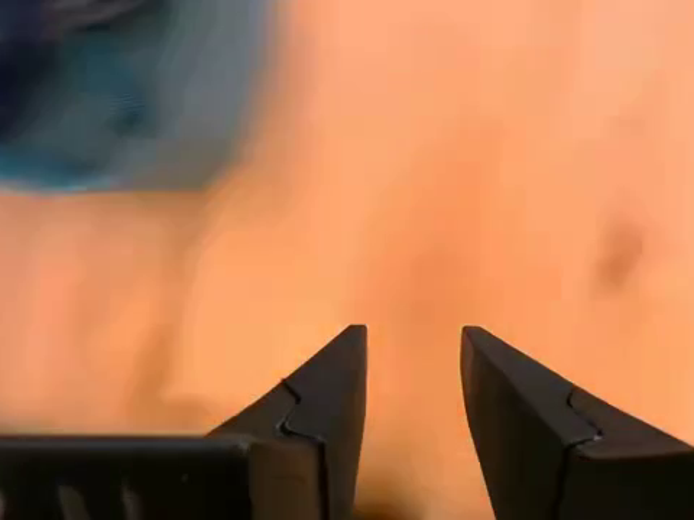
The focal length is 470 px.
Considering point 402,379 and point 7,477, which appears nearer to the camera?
point 7,477

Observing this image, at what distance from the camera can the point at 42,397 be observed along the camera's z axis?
31.8 centimetres

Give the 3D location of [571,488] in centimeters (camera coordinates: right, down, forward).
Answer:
(2.8, 2.8, 5.6)

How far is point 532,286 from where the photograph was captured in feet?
0.93

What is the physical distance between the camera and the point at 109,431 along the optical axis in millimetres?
314

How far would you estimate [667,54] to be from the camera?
273 millimetres

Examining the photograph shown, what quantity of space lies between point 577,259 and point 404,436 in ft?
0.51

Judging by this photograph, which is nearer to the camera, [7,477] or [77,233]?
[7,477]

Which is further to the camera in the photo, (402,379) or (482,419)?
(402,379)

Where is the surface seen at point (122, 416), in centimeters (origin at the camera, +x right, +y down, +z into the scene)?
(-14.8, 10.3, 31.2)

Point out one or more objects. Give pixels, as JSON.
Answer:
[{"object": "blue bin", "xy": [74, 87]}]

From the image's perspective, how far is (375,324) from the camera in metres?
0.29

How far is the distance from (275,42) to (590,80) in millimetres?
197

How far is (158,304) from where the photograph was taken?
0.31m

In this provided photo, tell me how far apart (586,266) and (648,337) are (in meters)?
0.06

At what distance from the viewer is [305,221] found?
298mm

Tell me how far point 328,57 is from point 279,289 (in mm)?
150

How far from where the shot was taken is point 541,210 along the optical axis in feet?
0.93
